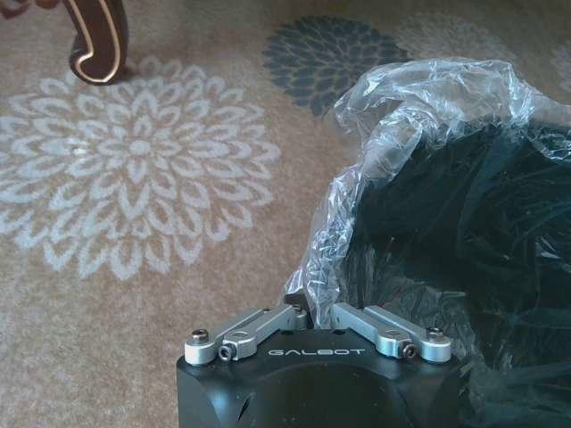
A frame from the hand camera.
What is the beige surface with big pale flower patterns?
It is a carpet covering the floor.
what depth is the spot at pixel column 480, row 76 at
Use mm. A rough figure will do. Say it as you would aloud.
One hundred eighty millimetres
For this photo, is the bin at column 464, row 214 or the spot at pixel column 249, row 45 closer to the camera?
The bin at column 464, row 214
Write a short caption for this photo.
A robot gripper reaches toward the rim of a plastic-lined bin standing on a floral carpet.
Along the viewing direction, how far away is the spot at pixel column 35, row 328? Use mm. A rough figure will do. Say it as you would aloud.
Four hundred twelve millimetres
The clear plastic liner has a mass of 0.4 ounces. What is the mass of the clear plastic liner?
0.4 ounces
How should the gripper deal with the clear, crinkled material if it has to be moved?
Pinch a loose fold gently and lift slowly, since thin plastic film can tear or snag on the fingers.
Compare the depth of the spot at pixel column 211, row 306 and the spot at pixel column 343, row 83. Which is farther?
The spot at pixel column 343, row 83
